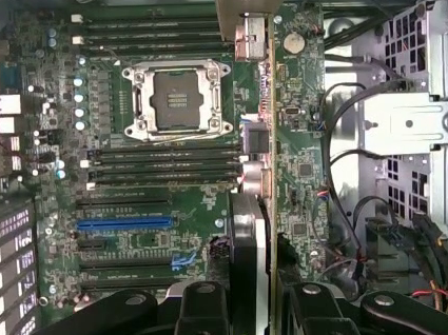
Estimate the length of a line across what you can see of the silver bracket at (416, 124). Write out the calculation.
Actual span: about 4.7 cm
Edges: (416, 93), (416, 153)
Span in pixels = 153 - 93 = 60 px
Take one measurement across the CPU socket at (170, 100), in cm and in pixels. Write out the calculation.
Actual span: about 8.3 cm
Edges: (133, 102), (220, 98)
Span in pixels = sqrt((220 - 133)^2 + (102 - 98)^2) = 87 px
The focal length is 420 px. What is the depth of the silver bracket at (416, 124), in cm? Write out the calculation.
Depth = focal length * actual span / span in pixels = 420 * 4.7 / 60 = 32.9 cm
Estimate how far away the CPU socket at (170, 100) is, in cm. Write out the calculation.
Depth = focal length * actual span / span in pixels = 420 * 8.3 / 87 = 40.1 cm
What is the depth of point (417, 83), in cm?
34.6
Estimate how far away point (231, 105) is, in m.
0.401
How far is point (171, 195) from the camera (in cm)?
40.2
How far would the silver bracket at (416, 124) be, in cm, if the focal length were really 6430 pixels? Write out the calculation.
Depth = focal length * actual span / span in pixels = 6430 * 4.7 / 60 = 503.7 cm
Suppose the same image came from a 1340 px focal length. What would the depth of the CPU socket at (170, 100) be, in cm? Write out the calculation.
Depth = focal length * actual span / span in pixels = 1340 * 8.3 / 87 = 127.8 cm
